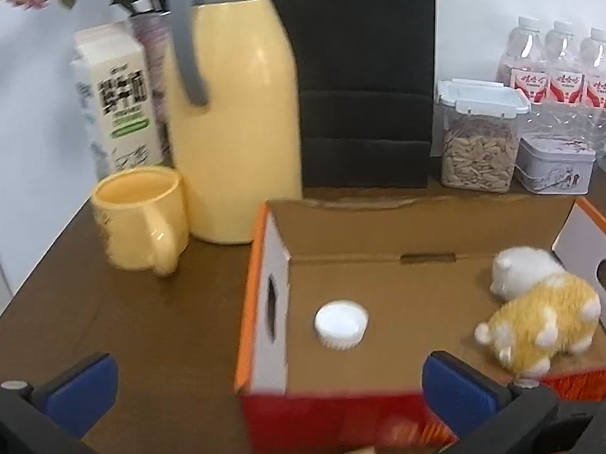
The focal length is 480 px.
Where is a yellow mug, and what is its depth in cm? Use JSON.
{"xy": [133, 227], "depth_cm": 45.6}
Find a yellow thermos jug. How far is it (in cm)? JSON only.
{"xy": [229, 62], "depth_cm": 42.2}
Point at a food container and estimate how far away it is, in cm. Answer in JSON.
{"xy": [486, 117], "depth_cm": 53.9}
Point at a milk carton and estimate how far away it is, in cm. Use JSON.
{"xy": [112, 77], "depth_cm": 51.3}
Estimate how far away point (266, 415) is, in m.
0.26
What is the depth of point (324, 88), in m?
0.57
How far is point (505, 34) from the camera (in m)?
0.60
